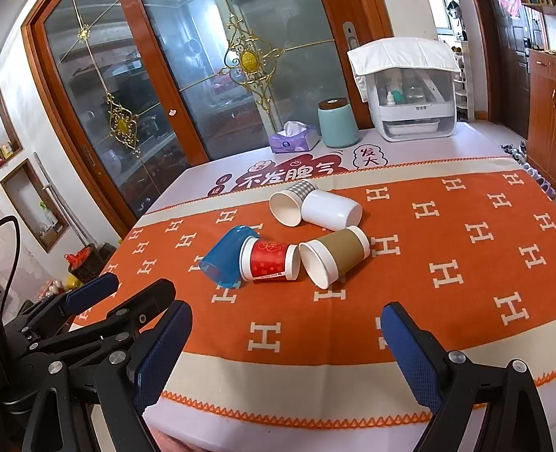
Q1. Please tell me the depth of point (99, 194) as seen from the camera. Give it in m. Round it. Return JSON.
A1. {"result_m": 1.25}

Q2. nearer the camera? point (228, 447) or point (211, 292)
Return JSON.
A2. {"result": "point (228, 447)"}

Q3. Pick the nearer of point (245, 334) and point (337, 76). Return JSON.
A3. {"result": "point (245, 334)"}

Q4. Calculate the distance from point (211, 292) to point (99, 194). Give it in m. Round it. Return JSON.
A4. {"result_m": 1.31}

